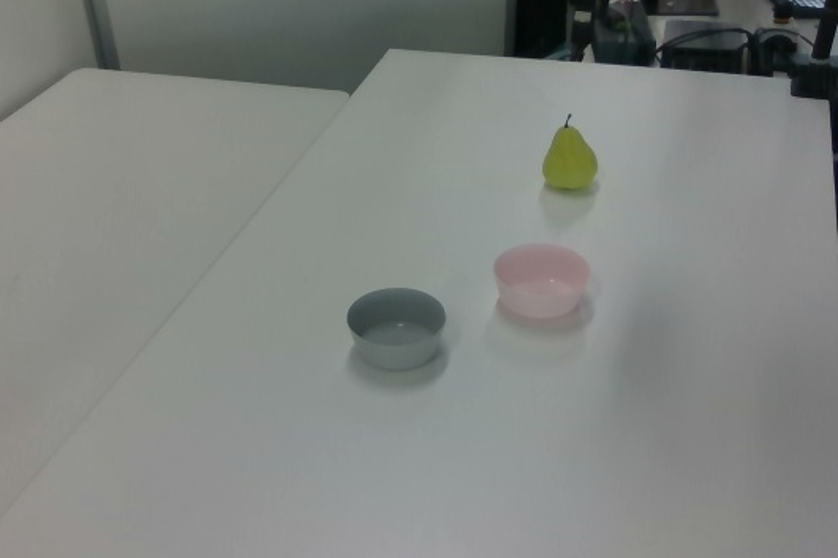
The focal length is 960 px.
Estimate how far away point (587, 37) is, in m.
1.020
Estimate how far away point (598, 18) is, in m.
1.096
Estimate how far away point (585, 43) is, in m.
1.025
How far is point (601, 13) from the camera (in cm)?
109.2
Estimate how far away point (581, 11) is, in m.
1.001
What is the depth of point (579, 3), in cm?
98.2
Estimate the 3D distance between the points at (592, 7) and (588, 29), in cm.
4.0
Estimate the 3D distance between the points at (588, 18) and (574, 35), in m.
0.023
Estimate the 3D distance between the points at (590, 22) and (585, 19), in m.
0.010
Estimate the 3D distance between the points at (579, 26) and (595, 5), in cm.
3.3
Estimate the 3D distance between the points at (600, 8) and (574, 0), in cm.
12.2
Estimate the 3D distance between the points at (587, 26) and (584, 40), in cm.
1.6
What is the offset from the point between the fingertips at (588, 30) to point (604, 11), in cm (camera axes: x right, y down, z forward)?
2.4, -2.9, 2.5
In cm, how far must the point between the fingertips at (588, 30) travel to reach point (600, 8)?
4.5
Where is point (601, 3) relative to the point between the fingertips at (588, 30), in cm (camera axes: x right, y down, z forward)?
2.0, -3.7, 2.1
